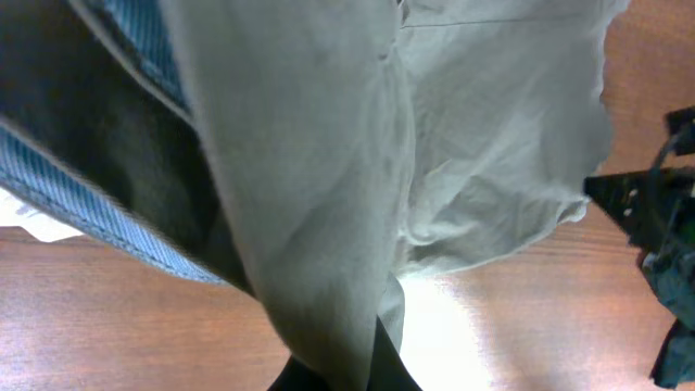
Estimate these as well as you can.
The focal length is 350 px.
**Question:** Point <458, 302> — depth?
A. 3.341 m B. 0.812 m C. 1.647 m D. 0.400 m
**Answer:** D

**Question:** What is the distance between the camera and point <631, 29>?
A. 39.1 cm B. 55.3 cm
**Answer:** A

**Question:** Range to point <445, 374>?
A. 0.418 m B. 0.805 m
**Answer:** A

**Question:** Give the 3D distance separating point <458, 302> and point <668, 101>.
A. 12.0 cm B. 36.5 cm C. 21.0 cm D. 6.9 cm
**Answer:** B

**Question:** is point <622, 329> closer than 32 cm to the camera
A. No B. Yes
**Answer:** A

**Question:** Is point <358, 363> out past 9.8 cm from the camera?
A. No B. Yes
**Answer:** A

